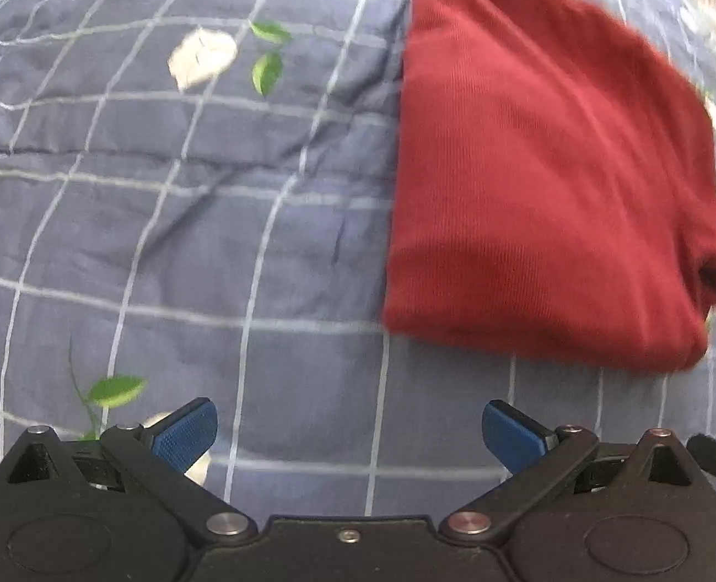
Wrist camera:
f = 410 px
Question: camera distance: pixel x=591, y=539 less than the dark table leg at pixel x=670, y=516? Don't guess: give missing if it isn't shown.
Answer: missing

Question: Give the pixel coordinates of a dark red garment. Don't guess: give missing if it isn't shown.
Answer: x=549, y=168

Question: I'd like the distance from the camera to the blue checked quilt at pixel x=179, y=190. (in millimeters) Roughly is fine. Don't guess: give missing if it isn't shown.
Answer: Around 200 mm.

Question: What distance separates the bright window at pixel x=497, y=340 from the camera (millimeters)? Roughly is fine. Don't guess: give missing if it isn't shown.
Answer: missing

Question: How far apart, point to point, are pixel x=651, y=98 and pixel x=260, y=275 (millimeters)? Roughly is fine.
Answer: Around 277 mm.

